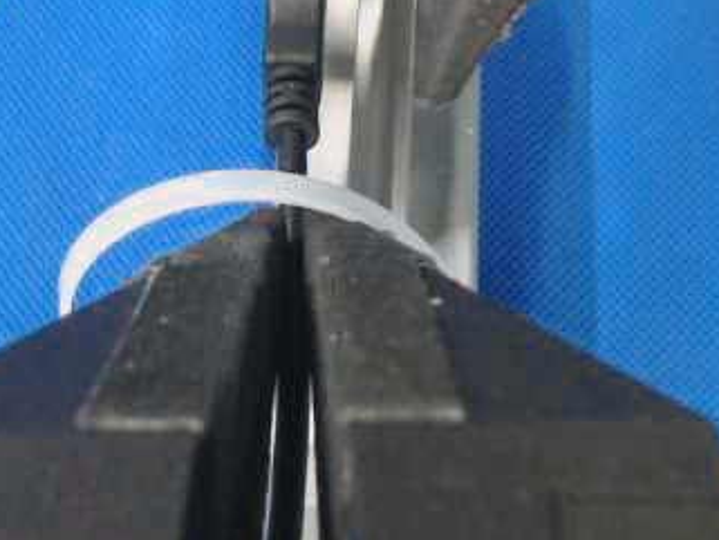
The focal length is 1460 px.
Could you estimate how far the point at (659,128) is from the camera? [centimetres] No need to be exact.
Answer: ~25 cm
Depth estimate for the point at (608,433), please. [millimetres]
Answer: ~84 mm
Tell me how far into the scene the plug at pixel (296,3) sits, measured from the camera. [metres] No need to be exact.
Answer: ~0.17 m
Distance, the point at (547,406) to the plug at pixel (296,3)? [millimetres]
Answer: ~92 mm
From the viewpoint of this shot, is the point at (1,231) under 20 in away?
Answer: Yes
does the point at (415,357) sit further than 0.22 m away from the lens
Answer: No
